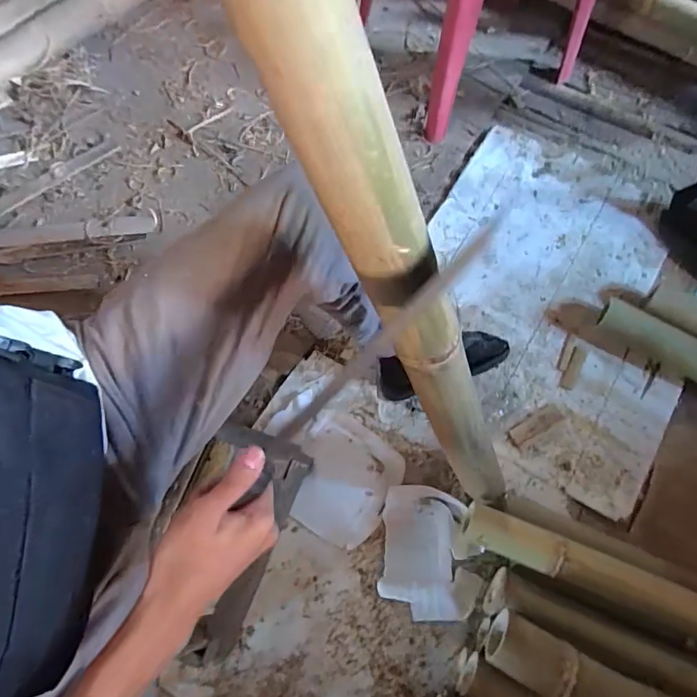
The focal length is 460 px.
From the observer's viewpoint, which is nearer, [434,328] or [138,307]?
[434,328]

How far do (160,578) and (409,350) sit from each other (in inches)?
10.92

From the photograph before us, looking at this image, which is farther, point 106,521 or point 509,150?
point 509,150

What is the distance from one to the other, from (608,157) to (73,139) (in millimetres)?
1291

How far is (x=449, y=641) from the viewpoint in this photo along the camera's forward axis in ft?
2.349

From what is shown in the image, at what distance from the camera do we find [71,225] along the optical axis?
107.5cm

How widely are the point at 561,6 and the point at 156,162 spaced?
1.115m

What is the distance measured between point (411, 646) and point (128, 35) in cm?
163.3

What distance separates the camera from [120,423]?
0.440 metres

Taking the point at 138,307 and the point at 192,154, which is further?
the point at 192,154

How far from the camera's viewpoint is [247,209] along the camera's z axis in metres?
0.464

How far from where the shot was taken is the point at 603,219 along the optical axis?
99.6cm

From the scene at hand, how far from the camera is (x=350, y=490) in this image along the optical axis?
2.673 feet

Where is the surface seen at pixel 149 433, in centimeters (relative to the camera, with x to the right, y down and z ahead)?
(-19.5, 8.5, 46.7)

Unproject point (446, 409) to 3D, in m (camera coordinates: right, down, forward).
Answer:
(0.117, 0.072, 0.530)

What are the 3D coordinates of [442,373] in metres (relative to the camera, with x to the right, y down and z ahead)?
(0.100, 0.027, 0.475)

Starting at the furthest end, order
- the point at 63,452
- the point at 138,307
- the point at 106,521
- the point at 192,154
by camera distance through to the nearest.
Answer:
the point at 192,154
the point at 138,307
the point at 106,521
the point at 63,452

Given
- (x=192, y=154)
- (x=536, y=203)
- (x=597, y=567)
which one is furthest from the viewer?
(x=192, y=154)

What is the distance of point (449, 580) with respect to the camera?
2.390ft

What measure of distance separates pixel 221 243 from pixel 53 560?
29.6 centimetres

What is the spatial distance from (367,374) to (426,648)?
47.6 centimetres

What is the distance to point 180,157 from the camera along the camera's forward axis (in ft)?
3.782

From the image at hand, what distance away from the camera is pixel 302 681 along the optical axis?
721mm
